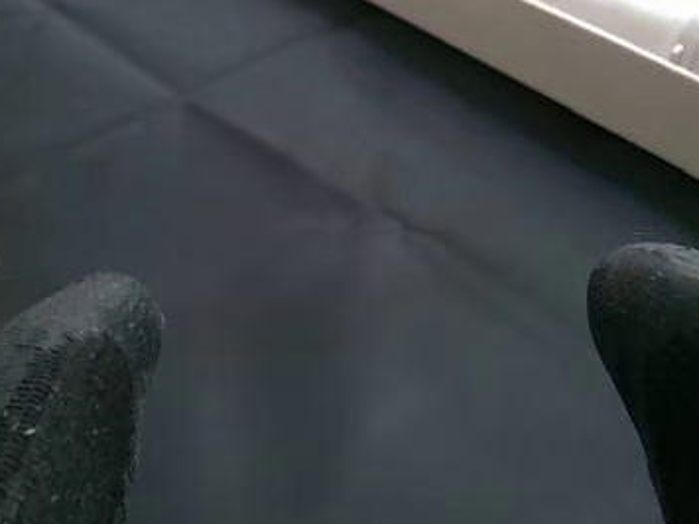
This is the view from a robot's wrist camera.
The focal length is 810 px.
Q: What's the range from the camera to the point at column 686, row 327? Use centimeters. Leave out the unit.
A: 8.0
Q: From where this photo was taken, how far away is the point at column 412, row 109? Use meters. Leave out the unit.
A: 0.310
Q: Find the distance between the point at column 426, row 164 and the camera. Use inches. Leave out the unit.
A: 11.1
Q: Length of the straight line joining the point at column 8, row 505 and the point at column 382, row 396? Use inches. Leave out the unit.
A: 5.9
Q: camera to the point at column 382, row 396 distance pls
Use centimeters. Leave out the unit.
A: 20.7
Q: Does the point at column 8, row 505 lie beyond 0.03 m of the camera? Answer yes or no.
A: Yes.
